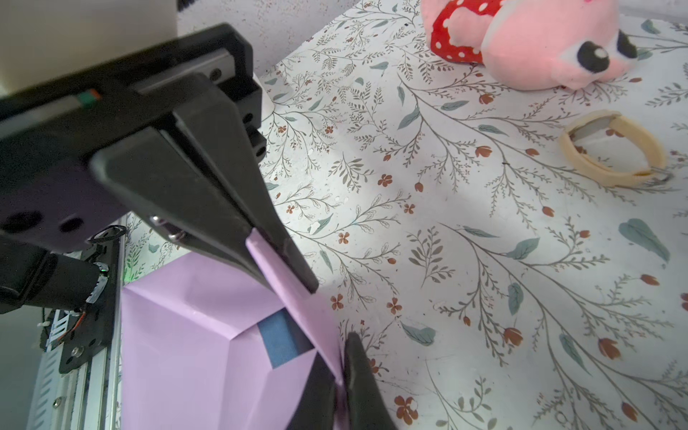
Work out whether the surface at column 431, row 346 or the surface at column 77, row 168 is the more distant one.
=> The more distant is the surface at column 431, row 346.
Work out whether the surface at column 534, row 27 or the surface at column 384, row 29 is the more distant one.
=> The more distant is the surface at column 384, row 29.
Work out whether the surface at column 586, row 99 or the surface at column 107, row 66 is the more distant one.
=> The more distant is the surface at column 586, row 99.
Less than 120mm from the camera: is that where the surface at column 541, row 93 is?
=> No.
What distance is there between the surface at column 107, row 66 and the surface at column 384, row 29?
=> ~458mm
